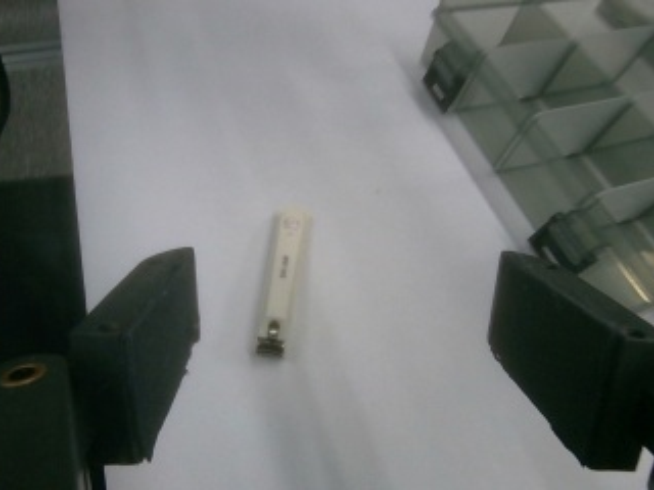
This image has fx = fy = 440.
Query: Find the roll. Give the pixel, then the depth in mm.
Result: I can't spot any roll.
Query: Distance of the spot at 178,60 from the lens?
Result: Roughly 255 millimetres
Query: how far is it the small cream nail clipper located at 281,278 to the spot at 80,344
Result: Roughly 128 millimetres
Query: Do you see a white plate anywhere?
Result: Nope
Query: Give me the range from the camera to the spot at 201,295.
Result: Roughly 186 millimetres
